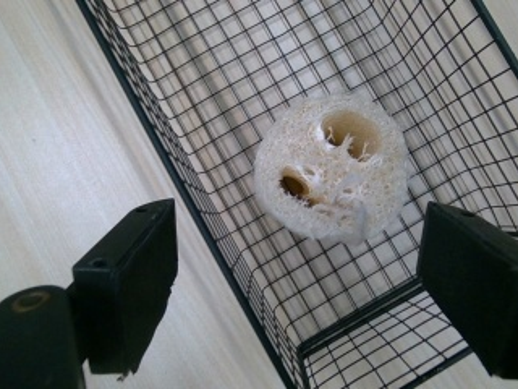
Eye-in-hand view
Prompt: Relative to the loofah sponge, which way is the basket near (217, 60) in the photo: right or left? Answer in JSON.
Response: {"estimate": "left"}

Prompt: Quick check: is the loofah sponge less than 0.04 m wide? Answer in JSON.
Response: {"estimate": false}

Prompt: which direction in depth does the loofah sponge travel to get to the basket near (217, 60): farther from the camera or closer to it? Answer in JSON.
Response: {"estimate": "farther"}

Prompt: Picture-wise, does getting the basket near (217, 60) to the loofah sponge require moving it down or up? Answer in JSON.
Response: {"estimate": "down"}

